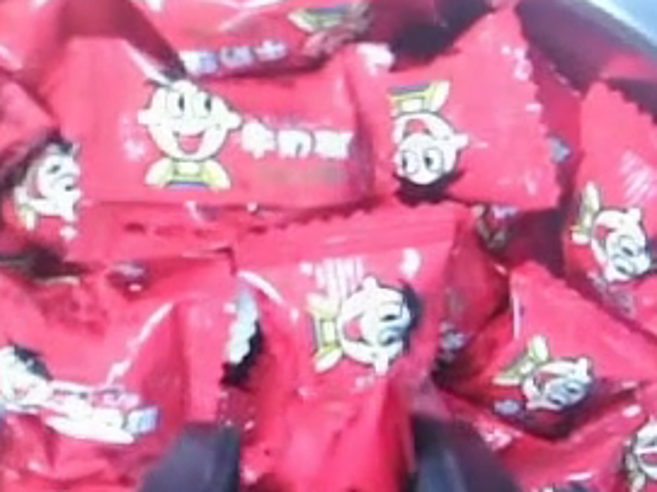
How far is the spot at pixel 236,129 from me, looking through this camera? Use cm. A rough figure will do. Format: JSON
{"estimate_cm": 16}
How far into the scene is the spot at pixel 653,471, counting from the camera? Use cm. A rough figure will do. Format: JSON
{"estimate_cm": 20}
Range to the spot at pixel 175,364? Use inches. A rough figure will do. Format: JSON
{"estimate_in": 7}
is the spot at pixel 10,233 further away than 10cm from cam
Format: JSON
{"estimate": true}
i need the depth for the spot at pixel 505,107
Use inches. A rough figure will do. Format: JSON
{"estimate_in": 6}
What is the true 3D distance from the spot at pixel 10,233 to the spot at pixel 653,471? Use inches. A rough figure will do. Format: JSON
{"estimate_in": 4}
